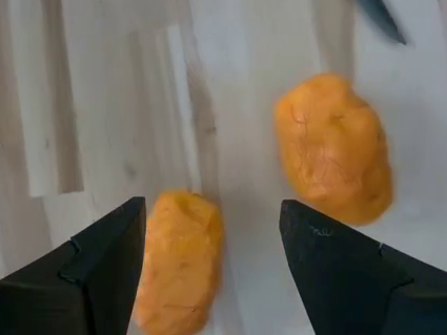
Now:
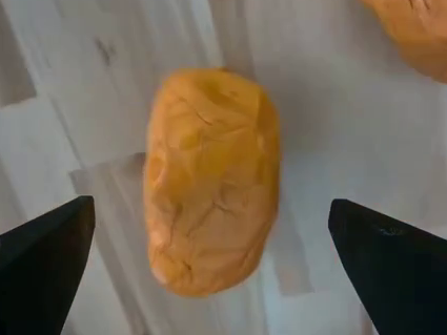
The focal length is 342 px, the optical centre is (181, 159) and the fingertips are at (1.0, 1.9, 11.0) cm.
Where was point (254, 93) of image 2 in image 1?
[209, 211]
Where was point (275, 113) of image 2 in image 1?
[221, 225]
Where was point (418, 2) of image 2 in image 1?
[300, 175]
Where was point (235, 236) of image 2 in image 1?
[187, 298]
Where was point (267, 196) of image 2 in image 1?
[209, 274]
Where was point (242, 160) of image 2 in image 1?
[195, 249]
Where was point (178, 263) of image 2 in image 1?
[149, 311]
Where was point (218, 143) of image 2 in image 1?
[182, 237]
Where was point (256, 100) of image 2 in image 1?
[209, 215]
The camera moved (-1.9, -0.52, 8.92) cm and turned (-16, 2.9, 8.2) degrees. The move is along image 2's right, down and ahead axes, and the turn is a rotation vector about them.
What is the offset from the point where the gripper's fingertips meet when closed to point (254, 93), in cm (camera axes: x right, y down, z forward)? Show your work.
In image 1: (209, 211)
Lens distortion: small
With the camera's turn undone = (209, 211) rotated by (16, -2.9, -8.2) degrees = (192, 112)
Disparity in x = 192 − 254 = -62 px
Pixels from centre = 192 − 181 = 11 px
Depth = (focal length × move right − pixels from centre × move ahead) ÷ disparity = (342 × (-1.9) − 11 × 8.92) ÷ (-62) = (-649.8 − 98.12) ÷ (-62) = -747.92 ÷ (-62) = 12.1 cm
Right of the camera = (x − centre x) × depth ÷ focal length = (254 − 181) × 12.1 ÷ 342 = 2.6 cm
Down from the camera = (y − centre y) × depth ÷ focal length = (93 − 159) × 12.1 ÷ 342 = -2.3 cm
From the fingertips = (right, down, depth) − fingertips = (2.6, -2.3, 12.1) − (1.0, 1.9, 11.0) = (1.6, -4.2, 1.1) cm
Between the fingers? no
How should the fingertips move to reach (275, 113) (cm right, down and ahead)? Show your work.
In image 1: (221, 225)
Lens distortion: small
With the camera's turn undone = (221, 225) rotated by (16, -2.9, -8.2) degrees = (205, 124)
Disparity in x = 205 − 275 = -70 px
Pixels from centre = 205 − 181 = 24 px
Depth = (focal length × move right − pixels from centre × move ahead) ÷ disparity = (342 × (-1.9) − 24 × 8.92) ÷ (-70) = (-649.8 − 214.08) ÷ (-70) = -863.88 ÷ (-70) = 12.3 cm
Right of the camera = (x − centre x) × depth ÷ focal length = (275 − 181) × 12.3 ÷ 342 = 3.4 cm
Down from the camera = (y − centre y) × depth ÷ focal length = (113 − 159) × 12.3 ÷ 342 = -1.7 cm
From the fingertips = (right, down, depth) − fingertips = (3.4, -1.7, 12.3) − (1.0, 1.9, 11.0) = (2.4, -3.6, 1.3) cm
Between the fingers? no
